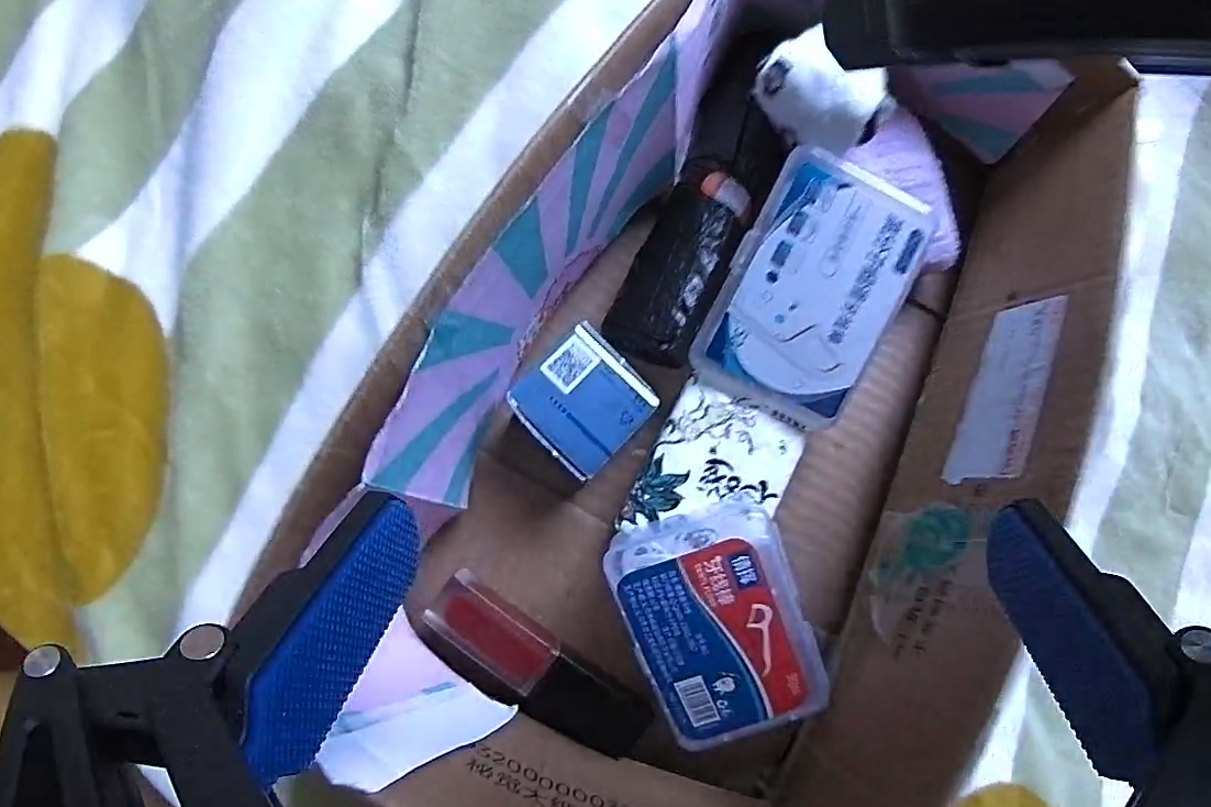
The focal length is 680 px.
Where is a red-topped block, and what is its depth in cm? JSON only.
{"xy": [529, 653], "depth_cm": 19.2}
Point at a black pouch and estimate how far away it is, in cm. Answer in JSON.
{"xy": [688, 274], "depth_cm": 23.4}
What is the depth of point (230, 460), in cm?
20.3
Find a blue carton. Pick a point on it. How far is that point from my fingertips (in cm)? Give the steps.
Where the fingertips would meet: at (704, 485), depth: about 13.1 cm
Blue carton: at (578, 406), depth: about 20.5 cm
Forward = object depth - fingertip depth = 20.5 - 13.1 = 7.4 cm
Right of the fingertips: about -3.9 cm
Down from the fingertips: about -0.5 cm
Total distance = sqrt(forward^2 + right^2 + down^2) = sqrt(7.4^2 + (-3.9)^2 + (-0.5)^2) = 8.4 cm
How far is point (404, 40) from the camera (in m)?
0.261
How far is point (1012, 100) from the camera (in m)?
0.258
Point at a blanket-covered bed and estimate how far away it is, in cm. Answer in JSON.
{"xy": [188, 76], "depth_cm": 23.7}
